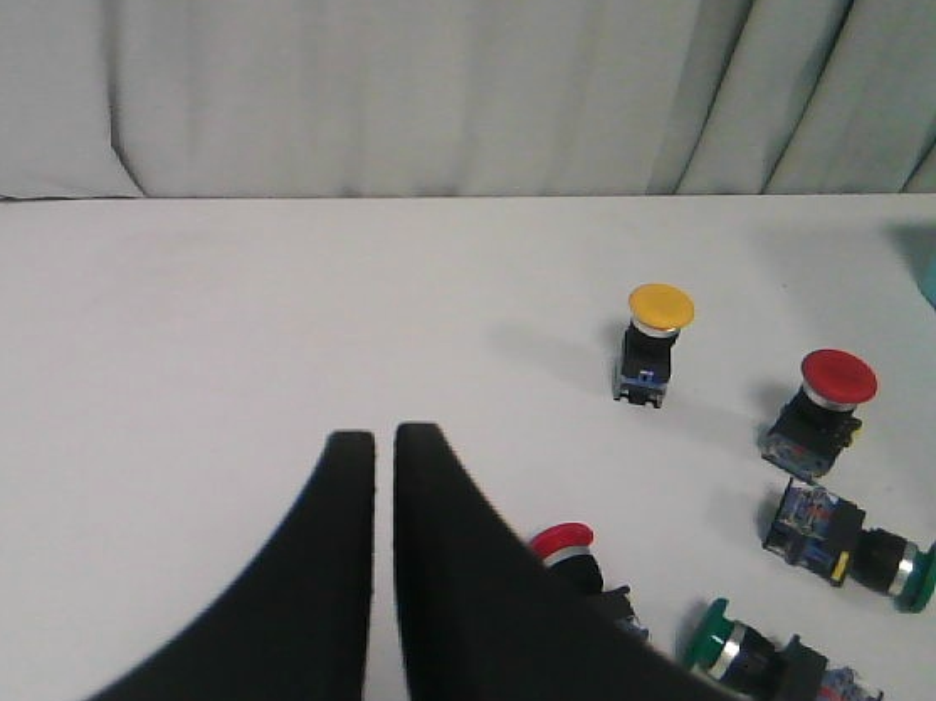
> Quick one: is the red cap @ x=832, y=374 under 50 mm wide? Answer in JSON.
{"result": true}
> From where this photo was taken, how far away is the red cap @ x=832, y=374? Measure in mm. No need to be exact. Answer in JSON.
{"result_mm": 455}
